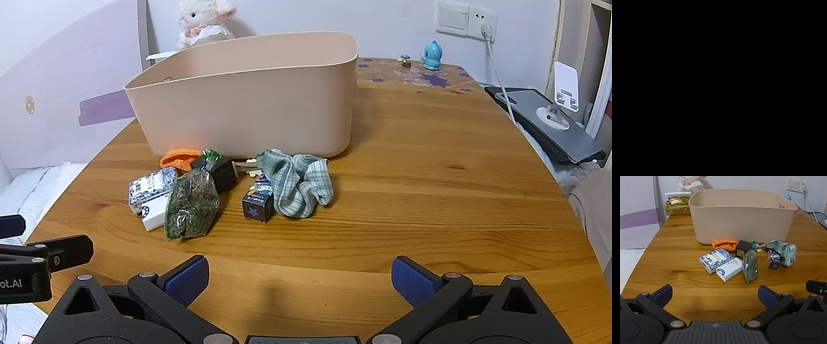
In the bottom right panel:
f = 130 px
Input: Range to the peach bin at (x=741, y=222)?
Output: 0.305 metres.
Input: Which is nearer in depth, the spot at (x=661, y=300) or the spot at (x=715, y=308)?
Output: The spot at (x=661, y=300).
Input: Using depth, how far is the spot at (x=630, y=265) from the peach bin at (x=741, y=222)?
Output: 0.700 metres.
